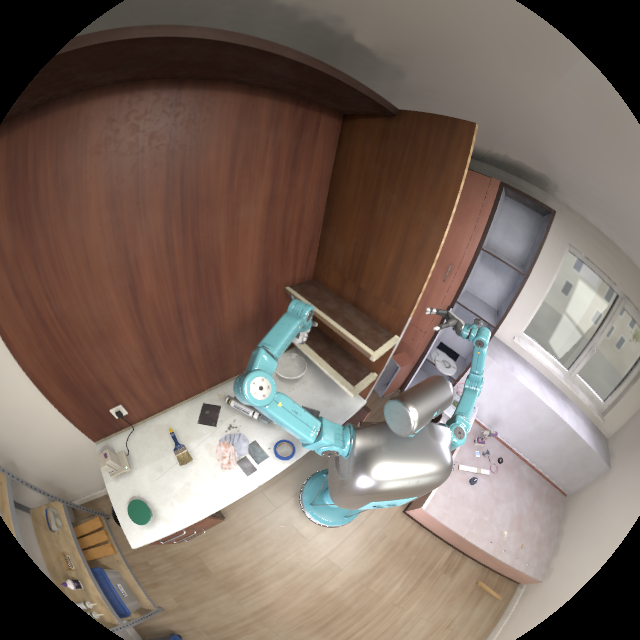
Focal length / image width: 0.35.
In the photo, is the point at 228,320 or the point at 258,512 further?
the point at 258,512

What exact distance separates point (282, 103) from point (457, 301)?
5.952 feet

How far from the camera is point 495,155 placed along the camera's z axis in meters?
0.987

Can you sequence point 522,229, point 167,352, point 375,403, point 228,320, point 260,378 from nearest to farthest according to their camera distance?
1. point 260,378
2. point 167,352
3. point 228,320
4. point 522,229
5. point 375,403

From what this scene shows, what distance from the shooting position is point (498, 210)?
4.205 ft

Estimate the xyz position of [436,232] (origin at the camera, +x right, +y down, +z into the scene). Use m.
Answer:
(0.442, -0.332, 0.735)

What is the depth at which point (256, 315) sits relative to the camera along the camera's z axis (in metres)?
1.187

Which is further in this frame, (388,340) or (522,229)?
(522,229)

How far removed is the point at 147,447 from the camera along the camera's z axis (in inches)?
32.36

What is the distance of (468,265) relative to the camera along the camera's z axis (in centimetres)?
147.1

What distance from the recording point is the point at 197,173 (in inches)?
22.77

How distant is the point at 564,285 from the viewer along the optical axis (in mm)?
1981

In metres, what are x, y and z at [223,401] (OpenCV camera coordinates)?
(-0.564, 0.477, 1.181)

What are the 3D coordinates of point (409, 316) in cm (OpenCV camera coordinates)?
(39.9, -1.6, 95.5)

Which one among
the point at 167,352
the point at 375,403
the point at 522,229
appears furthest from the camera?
the point at 375,403

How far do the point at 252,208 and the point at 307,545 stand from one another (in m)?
2.126

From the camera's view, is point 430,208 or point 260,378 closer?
point 260,378

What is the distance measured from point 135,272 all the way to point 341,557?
2.125m

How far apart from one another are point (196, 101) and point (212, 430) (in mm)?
1450

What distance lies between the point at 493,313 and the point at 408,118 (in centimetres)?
178.1

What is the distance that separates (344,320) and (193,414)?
989 mm

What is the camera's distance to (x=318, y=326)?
4.803 feet

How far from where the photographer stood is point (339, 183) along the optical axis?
0.963 m
